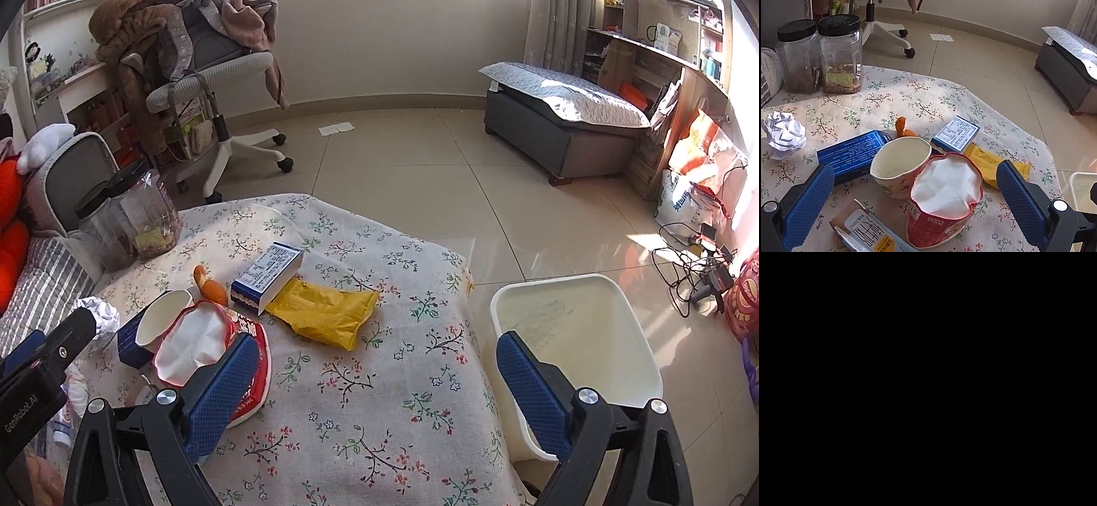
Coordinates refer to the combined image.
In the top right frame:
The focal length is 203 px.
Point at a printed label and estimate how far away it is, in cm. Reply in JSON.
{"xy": [956, 132], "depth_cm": 36.7}
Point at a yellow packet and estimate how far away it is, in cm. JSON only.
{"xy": [988, 166], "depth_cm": 32.5}
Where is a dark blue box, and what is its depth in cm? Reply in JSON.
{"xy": [849, 153], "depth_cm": 28.3}
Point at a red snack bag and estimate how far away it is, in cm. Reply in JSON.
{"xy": [938, 211], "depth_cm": 18.9}
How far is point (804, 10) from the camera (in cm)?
46.4
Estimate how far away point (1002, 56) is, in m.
1.389
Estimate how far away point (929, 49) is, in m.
1.266
